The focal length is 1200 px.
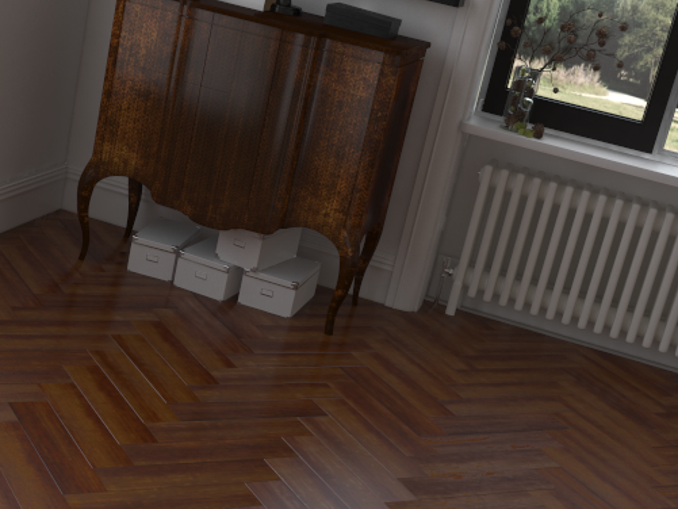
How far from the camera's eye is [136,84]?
16.2 feet

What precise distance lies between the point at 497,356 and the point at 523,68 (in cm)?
125

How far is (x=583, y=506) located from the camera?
3.98 meters

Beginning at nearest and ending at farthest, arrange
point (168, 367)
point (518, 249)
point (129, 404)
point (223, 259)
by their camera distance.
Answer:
point (129, 404), point (168, 367), point (223, 259), point (518, 249)

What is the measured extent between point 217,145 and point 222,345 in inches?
32.6

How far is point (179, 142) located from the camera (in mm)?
4893

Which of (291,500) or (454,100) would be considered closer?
(291,500)

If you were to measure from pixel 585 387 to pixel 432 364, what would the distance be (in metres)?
0.67

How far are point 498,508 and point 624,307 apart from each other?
6.06 feet

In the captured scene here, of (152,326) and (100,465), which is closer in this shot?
(100,465)

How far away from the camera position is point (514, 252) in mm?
5478

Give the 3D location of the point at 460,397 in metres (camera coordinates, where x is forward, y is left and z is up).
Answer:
(4.66, -0.47, -0.55)

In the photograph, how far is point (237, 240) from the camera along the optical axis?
5.07 meters

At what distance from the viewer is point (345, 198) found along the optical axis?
483 centimetres

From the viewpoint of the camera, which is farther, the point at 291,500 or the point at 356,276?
the point at 356,276

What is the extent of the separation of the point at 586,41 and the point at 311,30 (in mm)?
1384

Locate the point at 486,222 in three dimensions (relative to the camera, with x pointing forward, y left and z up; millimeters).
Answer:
(5753, -699, 149)

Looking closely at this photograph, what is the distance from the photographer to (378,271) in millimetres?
5528

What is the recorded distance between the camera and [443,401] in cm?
459

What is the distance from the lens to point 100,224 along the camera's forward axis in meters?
5.77

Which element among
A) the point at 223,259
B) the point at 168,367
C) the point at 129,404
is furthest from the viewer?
the point at 223,259

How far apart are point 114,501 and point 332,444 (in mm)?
908

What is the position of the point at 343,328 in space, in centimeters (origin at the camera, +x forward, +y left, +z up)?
(512, -2, -32)
